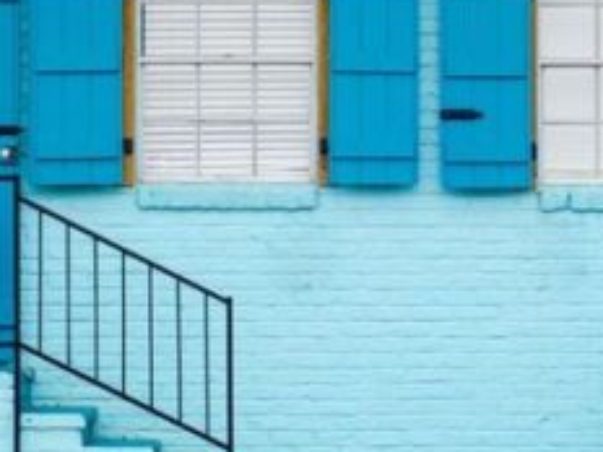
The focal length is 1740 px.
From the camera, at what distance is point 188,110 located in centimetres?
879

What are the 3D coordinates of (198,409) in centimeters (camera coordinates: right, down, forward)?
(-51, 91, 867)

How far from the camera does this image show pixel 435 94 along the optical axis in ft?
28.6

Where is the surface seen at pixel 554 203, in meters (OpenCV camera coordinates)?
(1.27, -0.11, 8.65)

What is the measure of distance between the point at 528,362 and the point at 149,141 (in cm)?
220

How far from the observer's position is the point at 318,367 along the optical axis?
8.65 metres

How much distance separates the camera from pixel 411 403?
28.3ft

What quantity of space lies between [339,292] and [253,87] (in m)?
1.12

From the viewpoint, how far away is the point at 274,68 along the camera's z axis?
28.8 feet

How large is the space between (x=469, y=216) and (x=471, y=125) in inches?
18.0

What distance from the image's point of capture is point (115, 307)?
870 cm

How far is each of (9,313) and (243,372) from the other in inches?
46.3

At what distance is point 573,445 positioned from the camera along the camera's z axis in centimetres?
864

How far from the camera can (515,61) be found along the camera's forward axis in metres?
8.60

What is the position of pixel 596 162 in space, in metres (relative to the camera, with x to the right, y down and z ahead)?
(1.50, -0.32, 8.78)

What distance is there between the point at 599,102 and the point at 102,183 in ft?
8.31

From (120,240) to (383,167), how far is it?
4.44 ft

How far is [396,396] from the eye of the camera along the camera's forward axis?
8638 millimetres
